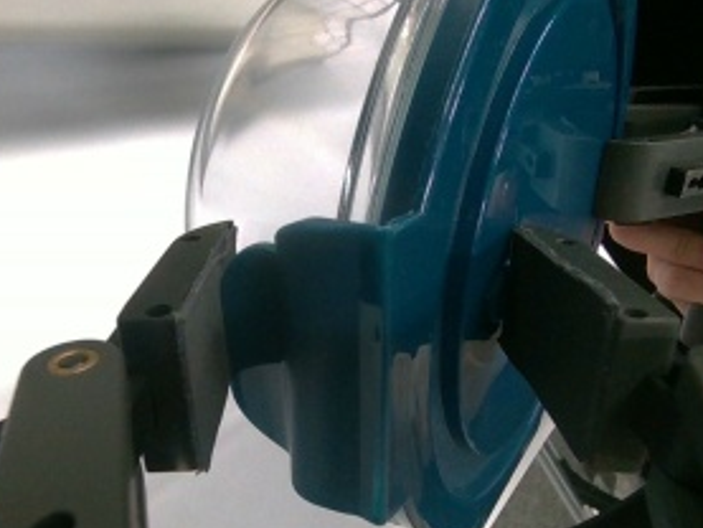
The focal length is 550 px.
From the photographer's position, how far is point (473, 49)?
0.289ft

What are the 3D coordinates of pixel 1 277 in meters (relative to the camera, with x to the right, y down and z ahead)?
(-0.121, 0.005, 0.185)

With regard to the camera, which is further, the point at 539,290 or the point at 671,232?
the point at 671,232

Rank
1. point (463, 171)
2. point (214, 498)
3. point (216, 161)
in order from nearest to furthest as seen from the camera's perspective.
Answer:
point (463, 171), point (216, 161), point (214, 498)

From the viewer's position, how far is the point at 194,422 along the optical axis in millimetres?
79

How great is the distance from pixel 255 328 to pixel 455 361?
3.6 cm

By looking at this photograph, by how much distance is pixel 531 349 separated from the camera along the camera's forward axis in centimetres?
10.1

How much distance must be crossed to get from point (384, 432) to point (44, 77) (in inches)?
8.77

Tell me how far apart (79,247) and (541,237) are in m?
0.17

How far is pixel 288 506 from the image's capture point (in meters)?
0.21

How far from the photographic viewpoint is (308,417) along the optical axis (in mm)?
92

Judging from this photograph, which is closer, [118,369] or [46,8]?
[118,369]

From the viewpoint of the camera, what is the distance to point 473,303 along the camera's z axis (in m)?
0.10

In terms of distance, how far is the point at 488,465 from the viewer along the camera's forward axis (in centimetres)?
13.7

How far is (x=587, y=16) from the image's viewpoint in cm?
12.6

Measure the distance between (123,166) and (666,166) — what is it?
0.20 meters

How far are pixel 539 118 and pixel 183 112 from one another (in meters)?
0.20

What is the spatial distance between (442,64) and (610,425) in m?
0.06

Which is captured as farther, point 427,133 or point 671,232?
point 671,232

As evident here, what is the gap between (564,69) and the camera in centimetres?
12.2

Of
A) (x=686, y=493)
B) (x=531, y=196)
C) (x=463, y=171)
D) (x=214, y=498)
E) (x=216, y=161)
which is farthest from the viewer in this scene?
(x=214, y=498)

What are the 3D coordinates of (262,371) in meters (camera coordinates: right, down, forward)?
(-0.016, 0.020, 0.101)

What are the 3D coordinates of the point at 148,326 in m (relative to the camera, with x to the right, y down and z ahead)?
(-0.028, 0.009, 0.075)
